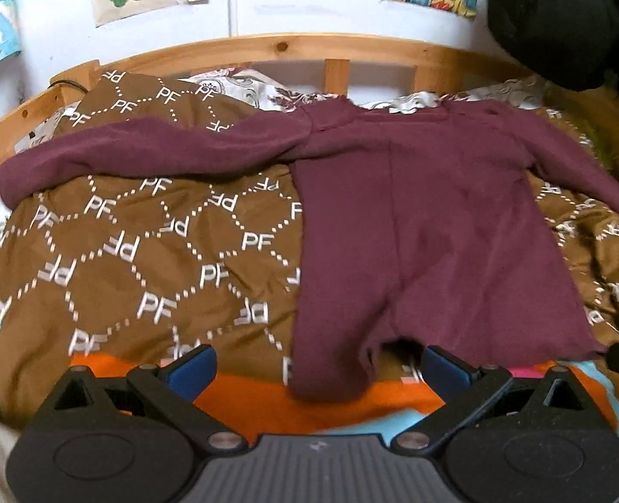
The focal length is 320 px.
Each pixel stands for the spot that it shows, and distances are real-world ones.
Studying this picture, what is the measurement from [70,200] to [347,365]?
33.9 cm

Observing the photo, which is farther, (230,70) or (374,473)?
(230,70)

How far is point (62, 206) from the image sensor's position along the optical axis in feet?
0.897

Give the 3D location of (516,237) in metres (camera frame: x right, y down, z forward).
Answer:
(0.263, -0.022, 0.348)

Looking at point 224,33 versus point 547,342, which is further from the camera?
point 224,33

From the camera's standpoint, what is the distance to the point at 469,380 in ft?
0.296

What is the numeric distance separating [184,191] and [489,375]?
0.378 meters

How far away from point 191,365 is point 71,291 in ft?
0.649

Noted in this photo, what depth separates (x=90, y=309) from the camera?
22.9 centimetres

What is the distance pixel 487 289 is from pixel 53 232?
0.443m

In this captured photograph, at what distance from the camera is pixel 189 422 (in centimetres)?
6.3

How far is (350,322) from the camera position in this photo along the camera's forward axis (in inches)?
11.24

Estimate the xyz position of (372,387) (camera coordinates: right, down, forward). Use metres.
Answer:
(0.051, 0.109, 0.237)

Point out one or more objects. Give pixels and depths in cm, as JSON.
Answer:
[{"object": "brown patterned quilt", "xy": [144, 250], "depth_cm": 29.2}, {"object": "wooden headboard", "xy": [273, 50], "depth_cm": 52.3}]

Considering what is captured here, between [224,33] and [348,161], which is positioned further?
[224,33]

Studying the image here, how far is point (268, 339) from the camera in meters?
0.270

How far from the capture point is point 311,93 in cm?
58.4

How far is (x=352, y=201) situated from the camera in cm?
39.3
